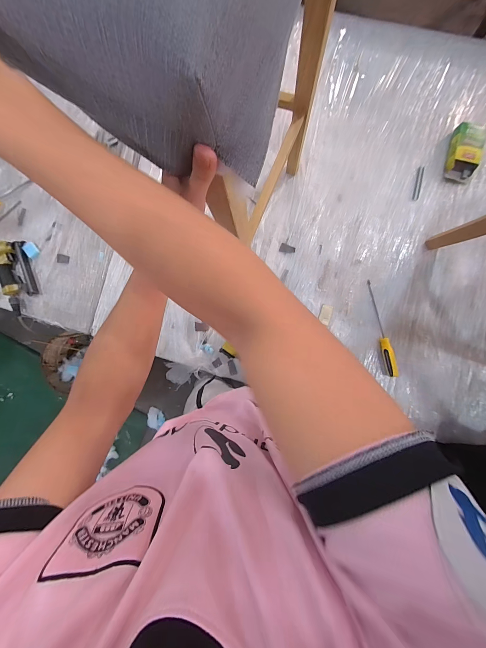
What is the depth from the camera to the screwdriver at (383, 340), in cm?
79.0
